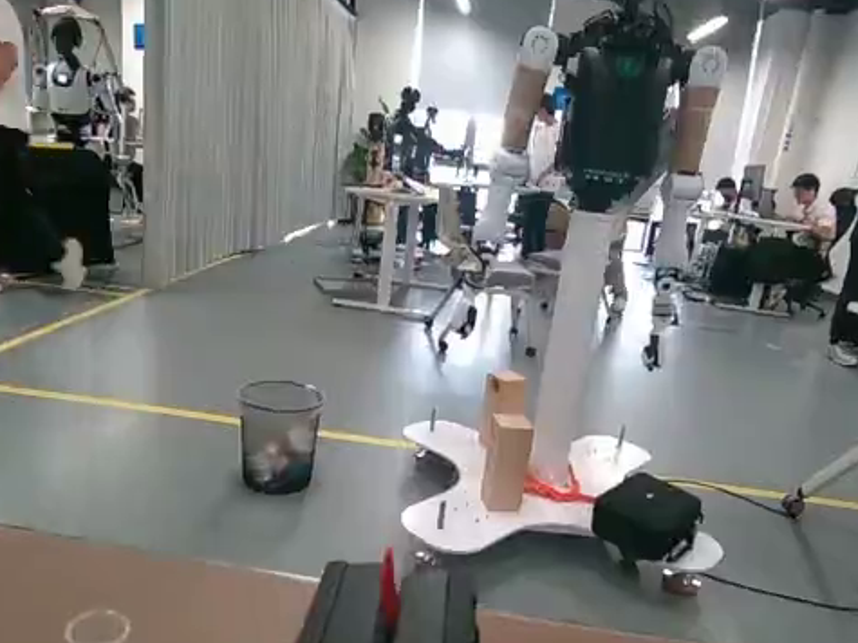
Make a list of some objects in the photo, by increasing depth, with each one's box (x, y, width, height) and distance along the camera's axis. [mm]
1. black bag: [592, 473, 111, 89]; 1736 mm
2. wooden block: [480, 414, 55, 97]; 1838 mm
3. black mesh trash can: [238, 381, 87, 114]; 2033 mm
4. wooden block: [479, 370, 47, 78]; 2170 mm
5. white desk: [314, 186, 134, 137]; 4130 mm
6. white desk: [699, 211, 108, 107]; 5976 mm

